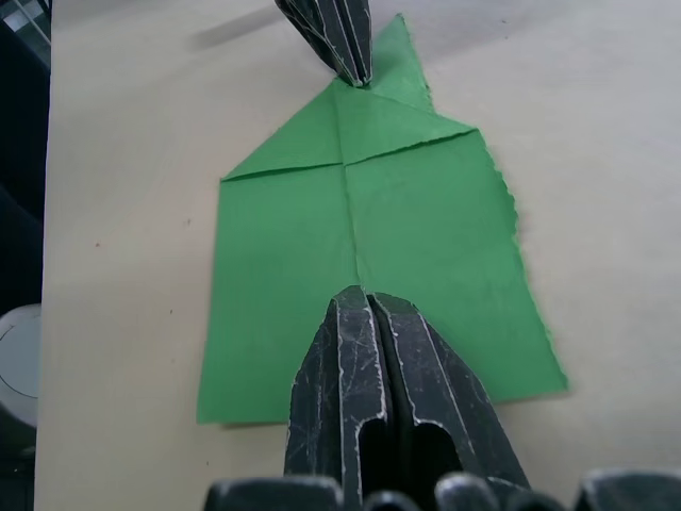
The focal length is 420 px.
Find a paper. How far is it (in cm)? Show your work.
Pixel: (425, 244)
Edges: (217, 230), (514, 203)
Size in the image = √((514 - 217)² + (230 - 203)²) = 298 px
Actual size ≈ 8.1 cm
Distance from the camera = focal length · actual size / size in the image = 420 · 8.1 / 298 = 11.4 cm
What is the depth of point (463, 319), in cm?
9.2
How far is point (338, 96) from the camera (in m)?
0.137
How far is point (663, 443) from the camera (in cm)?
7.6
